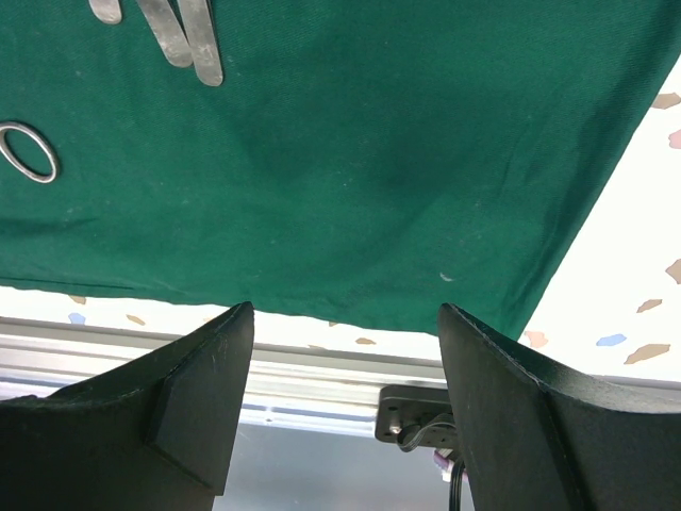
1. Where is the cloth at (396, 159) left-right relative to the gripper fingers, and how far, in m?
right by 0.020 m
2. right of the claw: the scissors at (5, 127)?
no
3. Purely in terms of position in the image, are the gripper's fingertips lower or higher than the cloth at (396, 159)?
lower
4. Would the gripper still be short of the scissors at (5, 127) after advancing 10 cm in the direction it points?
no
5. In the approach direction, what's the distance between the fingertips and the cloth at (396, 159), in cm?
5.8 cm
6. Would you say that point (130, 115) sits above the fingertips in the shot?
yes
